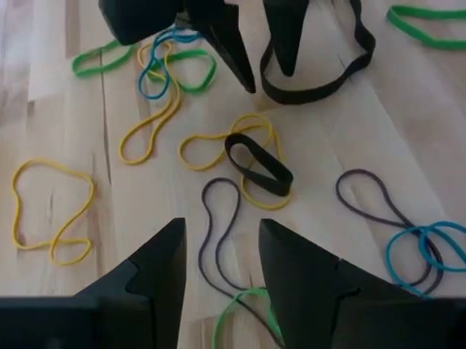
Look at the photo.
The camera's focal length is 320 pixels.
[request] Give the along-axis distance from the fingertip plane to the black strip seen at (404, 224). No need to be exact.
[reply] about 3 inches
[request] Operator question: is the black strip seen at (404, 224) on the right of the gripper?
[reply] yes
